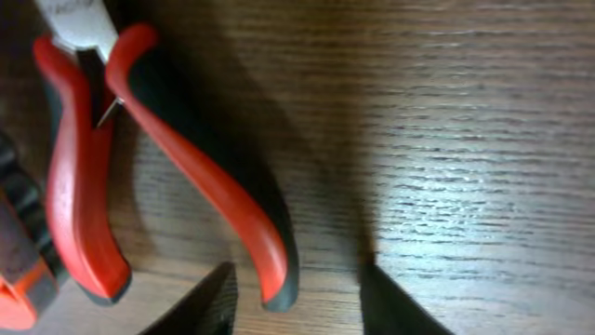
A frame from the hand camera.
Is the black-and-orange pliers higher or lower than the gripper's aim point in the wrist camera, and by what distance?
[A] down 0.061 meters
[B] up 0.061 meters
B
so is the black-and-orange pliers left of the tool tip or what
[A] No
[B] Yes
B
